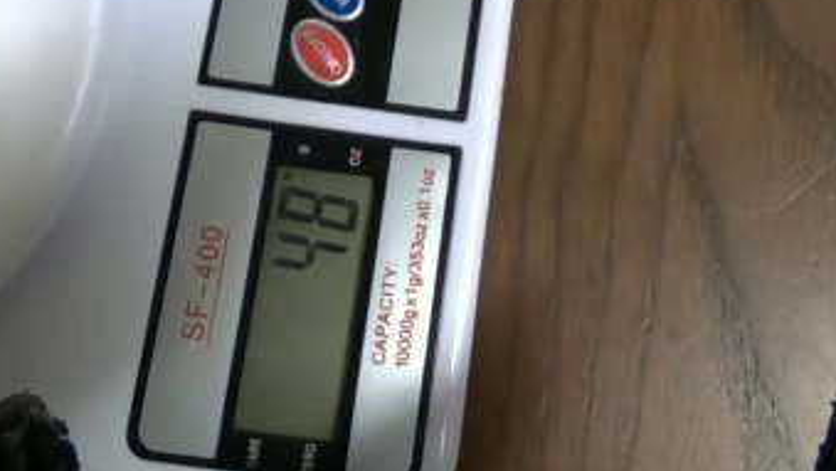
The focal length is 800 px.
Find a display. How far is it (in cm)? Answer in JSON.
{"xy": [314, 233], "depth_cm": 16.0}
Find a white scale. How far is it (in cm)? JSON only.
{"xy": [188, 220], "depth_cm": 15.9}
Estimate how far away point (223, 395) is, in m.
0.153
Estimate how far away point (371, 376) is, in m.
0.155
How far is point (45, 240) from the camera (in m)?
0.157
